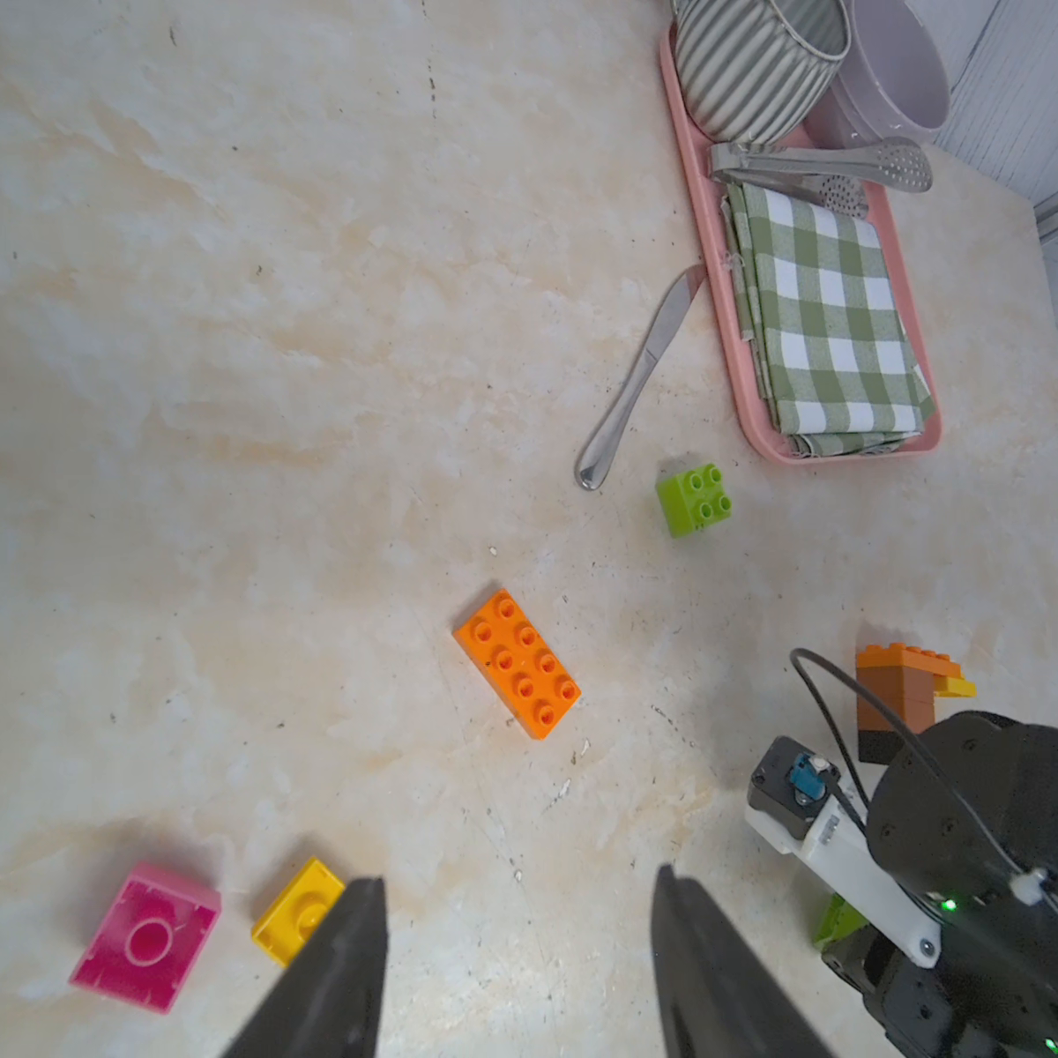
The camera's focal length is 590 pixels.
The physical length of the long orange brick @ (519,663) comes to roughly 61 mm.
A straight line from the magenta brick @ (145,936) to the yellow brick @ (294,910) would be 49 mm long.
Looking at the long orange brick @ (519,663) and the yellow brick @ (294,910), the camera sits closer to the yellow brick.
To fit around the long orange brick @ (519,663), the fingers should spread 32 mm.
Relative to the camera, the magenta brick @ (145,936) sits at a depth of 193 mm.
